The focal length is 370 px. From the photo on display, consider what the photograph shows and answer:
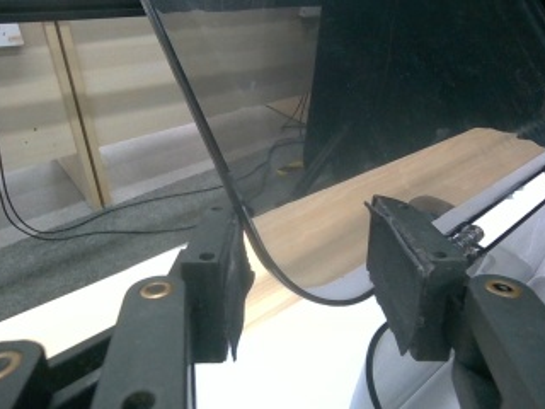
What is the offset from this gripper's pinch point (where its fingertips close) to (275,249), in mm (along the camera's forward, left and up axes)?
(8, 8, -7)

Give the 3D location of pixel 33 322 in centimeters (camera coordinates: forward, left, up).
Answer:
(22.4, 14.6, -7.2)

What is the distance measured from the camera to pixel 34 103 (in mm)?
1039

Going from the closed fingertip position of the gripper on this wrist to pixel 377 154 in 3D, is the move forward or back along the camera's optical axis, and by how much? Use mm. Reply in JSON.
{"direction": "forward", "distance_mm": 65}

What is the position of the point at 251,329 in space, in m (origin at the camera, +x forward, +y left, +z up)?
(0.203, 0.012, -0.069)

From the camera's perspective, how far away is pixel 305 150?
0.539 feet

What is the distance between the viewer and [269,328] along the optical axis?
0.672 ft

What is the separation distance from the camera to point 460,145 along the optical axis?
199mm

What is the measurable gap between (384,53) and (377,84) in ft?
0.07

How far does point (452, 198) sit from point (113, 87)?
1.22 metres

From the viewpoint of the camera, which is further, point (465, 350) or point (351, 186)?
point (351, 186)

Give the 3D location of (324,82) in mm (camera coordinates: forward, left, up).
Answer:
(180, -25, 59)

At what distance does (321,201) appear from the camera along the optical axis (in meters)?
0.15

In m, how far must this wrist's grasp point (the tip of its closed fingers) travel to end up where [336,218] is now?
0.04

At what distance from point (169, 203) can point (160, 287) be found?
140.9 centimetres

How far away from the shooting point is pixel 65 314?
0.755ft

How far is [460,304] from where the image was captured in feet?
0.24

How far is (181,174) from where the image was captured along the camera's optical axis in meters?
1.60

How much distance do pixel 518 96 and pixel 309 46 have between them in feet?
0.46

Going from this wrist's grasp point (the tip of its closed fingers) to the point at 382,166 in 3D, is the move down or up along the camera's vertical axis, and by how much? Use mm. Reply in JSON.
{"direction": "up", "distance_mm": 26}

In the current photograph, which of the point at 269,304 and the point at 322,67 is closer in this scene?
the point at 322,67

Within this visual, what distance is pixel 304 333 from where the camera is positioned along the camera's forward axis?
0.20m

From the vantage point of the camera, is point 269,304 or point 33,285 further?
point 33,285

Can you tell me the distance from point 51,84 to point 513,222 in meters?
1.21

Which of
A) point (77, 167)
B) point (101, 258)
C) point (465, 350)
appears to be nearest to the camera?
point (465, 350)

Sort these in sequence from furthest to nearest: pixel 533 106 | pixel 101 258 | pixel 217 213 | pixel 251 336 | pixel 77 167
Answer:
pixel 77 167, pixel 101 258, pixel 533 106, pixel 251 336, pixel 217 213

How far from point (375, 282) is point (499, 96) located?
184 mm
